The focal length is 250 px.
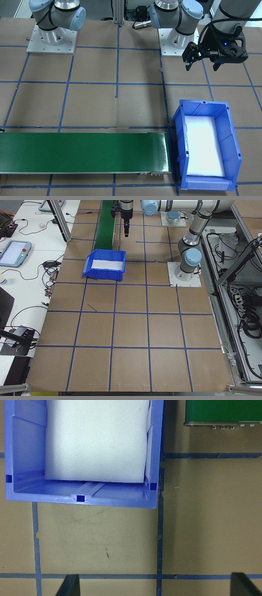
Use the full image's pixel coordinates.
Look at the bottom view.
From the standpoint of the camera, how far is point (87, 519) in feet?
1.57

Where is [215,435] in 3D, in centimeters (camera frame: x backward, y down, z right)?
(-44.1, -11.3, 15.3)

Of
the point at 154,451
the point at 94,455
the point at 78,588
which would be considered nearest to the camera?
the point at 78,588

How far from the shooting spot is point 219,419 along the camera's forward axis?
0.37m

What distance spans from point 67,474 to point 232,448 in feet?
0.98

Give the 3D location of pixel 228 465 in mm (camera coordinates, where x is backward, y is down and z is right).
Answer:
(-451, -60, 180)

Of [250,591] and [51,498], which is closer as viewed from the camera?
[250,591]

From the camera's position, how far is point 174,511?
1.543 ft

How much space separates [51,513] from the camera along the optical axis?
1.573ft

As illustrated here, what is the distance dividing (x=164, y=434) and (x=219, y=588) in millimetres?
324

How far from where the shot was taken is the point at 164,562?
1.607 feet

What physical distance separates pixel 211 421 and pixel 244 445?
11.4 centimetres

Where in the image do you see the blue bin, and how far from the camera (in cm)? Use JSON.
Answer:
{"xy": [80, 433], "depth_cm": 41.5}

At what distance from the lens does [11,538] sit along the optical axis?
0.49 meters

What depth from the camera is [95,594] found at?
50.8cm

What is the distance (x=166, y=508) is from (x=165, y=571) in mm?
128

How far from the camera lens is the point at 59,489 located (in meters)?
0.37
